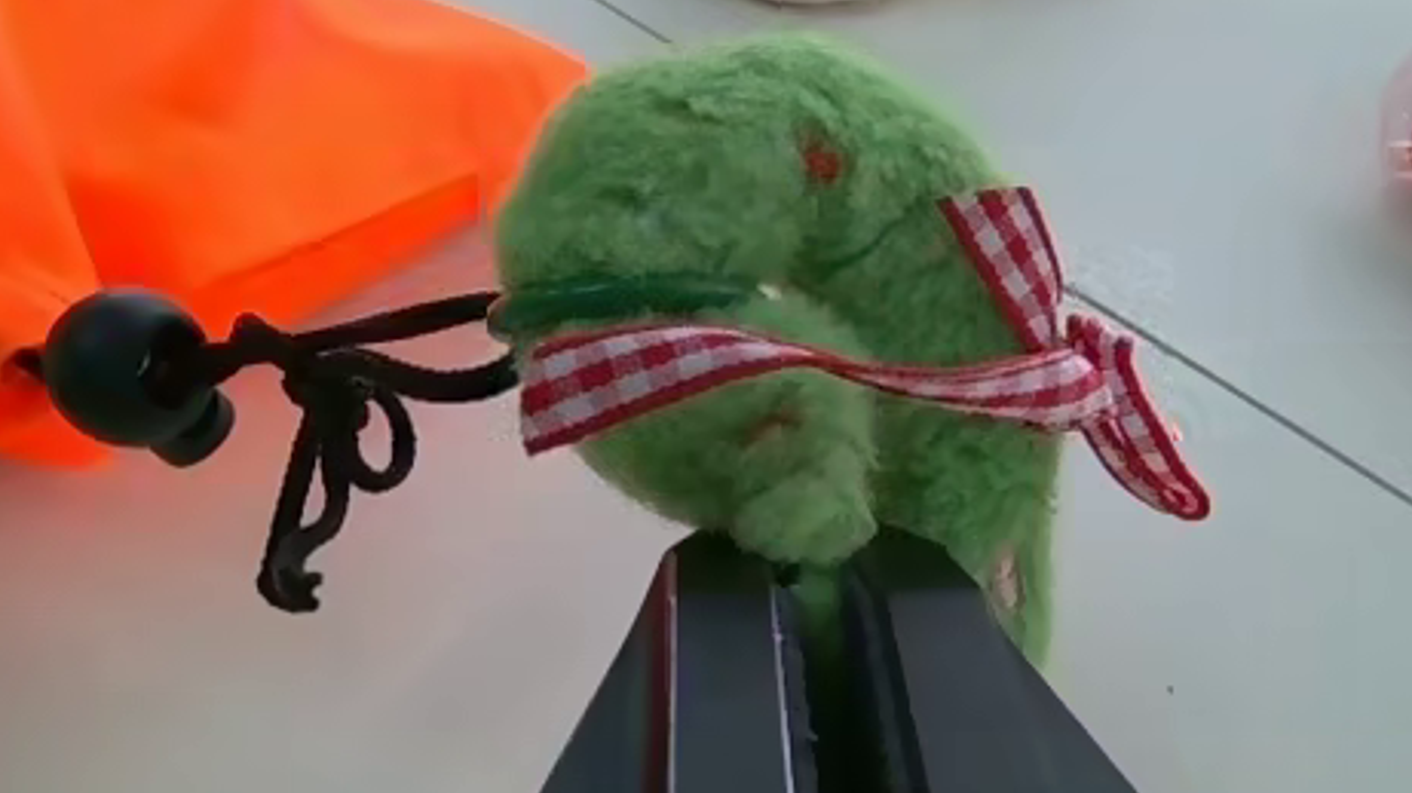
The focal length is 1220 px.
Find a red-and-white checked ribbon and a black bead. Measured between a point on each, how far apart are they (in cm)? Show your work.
Red-and-white checked ribbon: pixel (583, 381), depth ≈ 9.1 cm
Black bead: pixel (114, 344), depth ≈ 12.8 cm
Difference across the image ≈ 5.3 cm
Depth difference = 12.8 - 9.1 = 3.7 cm
Straight-line distance = √(difference across the image² + depth difference²) = √(5.3² + 3.7²) = 6.5 cm
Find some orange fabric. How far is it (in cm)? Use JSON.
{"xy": [19, 78], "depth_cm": 18.9}
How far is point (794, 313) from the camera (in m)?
0.096
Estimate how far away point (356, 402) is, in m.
0.136
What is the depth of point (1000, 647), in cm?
7.7
